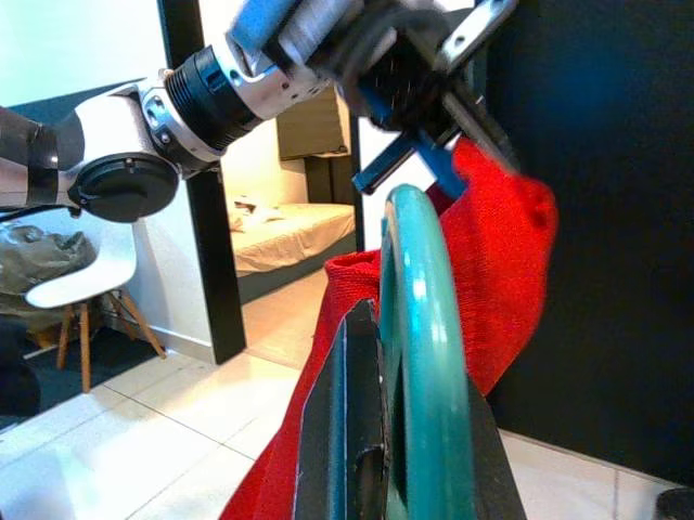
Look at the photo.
- How far is the spot at x=493, y=441 from where the picture was taken? (in cm)
- 7.1 cm
- How far is the spot at x=621, y=476 from where the picture was taken? (in cm)
- 105.9 cm
- How far is the spot at x=427, y=419 from where the picture was taken? (in cm)
- 5.8 cm
- How far is the spot at x=320, y=412 from where the picture was taken? (in cm)
- 7.3 cm
- How far is the spot at x=351, y=377 from where the picture was taken? (in cm)
- 7.4 cm
- How far is the spot at x=459, y=388 from where the picture was taken? (in cm)
- 5.9 cm
- What's the length of the vector from the spot at x=621, y=476 to the spot at x=493, y=441? (in cm)
- 128.9 cm
- If you stretched a string from the spot at x=459, y=388 straight to the spot at x=427, y=419, how long would it be? (in cm)
- 0.6 cm
